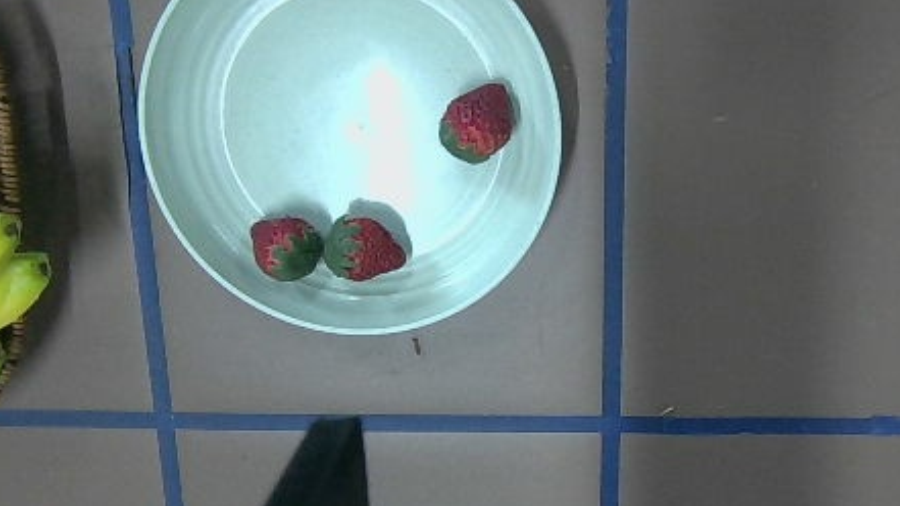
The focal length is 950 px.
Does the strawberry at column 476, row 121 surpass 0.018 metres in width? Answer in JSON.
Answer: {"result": true}
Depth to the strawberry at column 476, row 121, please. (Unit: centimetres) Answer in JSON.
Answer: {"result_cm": 43.0}
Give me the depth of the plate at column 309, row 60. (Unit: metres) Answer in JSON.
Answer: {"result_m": 0.453}
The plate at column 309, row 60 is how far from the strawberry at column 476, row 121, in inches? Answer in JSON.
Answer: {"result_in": 3.6}
